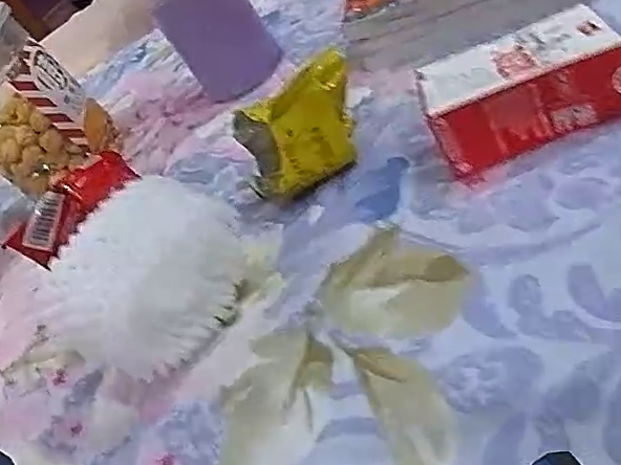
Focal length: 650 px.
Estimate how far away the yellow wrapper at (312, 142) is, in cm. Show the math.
Physical size ≈ 4.7 cm
Opposite edges: (279, 90), (334, 176)
Apparent size = √((334 − 279)² + (176 − 90)²) = 102 px
Distance = focal length × physical size ÷ apparent size = 650 × 4.7 ÷ 102 = 30.0 cm
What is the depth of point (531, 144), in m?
0.230
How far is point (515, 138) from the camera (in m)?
0.231
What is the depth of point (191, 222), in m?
0.249
